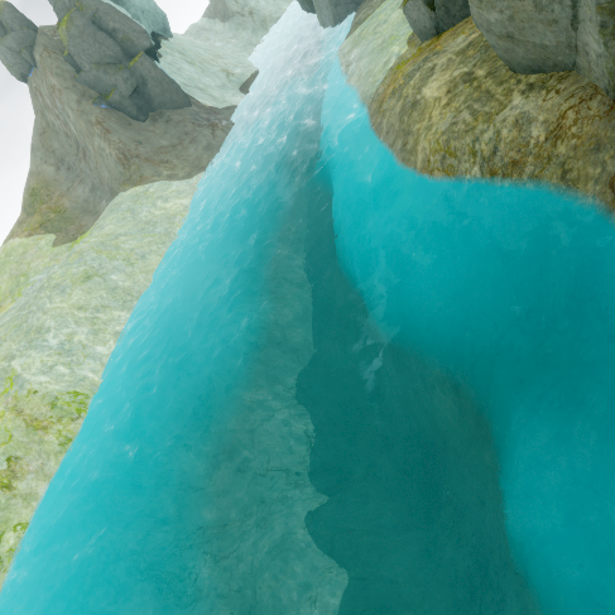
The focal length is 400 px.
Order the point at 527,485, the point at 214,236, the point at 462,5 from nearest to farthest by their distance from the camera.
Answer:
the point at 527,485
the point at 462,5
the point at 214,236

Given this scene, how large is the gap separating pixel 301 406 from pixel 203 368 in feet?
16.4

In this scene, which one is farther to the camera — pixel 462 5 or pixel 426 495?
pixel 426 495

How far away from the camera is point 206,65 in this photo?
3892cm

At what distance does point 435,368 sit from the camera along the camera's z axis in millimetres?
12951

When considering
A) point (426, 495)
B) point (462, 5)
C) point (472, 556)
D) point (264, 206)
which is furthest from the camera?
point (264, 206)

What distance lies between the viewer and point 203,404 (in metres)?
18.8

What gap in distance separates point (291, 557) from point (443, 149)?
1354 cm

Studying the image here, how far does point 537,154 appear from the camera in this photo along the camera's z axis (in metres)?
8.34

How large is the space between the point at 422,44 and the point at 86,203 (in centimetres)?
3092

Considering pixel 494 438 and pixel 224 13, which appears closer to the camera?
pixel 494 438

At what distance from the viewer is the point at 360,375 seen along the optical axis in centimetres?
1938

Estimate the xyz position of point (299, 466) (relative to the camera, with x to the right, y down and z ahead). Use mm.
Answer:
(-339, 6787, 17508)

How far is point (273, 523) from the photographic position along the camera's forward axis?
48.8 ft

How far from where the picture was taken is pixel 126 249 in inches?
992

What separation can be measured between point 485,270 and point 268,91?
34515 millimetres

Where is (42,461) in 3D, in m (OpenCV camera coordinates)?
(-11.52, 6.66, 17.59)

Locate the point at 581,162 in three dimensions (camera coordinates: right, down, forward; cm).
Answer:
(507, -270, 747)

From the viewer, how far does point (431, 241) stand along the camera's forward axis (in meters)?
11.6

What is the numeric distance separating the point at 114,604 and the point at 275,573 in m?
5.58

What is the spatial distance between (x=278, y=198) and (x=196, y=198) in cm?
585

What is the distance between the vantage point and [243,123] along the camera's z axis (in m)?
34.5

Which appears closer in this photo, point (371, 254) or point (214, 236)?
point (371, 254)
